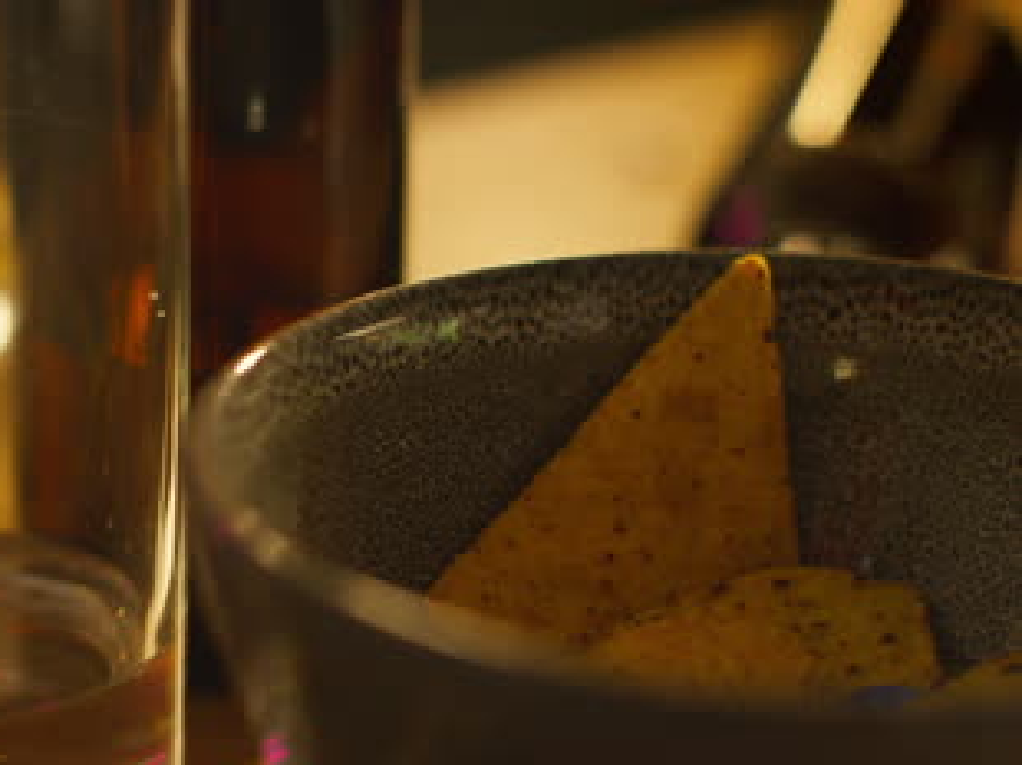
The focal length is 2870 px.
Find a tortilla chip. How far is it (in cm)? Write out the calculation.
Position in the image: (651, 483)
Edge pixels: (519, 624), (776, 347)
Apparent size = √((776 − 519)² + (624 − 347)²) = 378 px
Actual size ≈ 4.6 cm
Depth = focal length × actual size ÷ apparent size = 2870 × 4.6 ÷ 378 = 34.9 cm
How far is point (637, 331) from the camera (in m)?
0.349
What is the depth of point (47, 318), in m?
0.402
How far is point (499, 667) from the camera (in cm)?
26.3
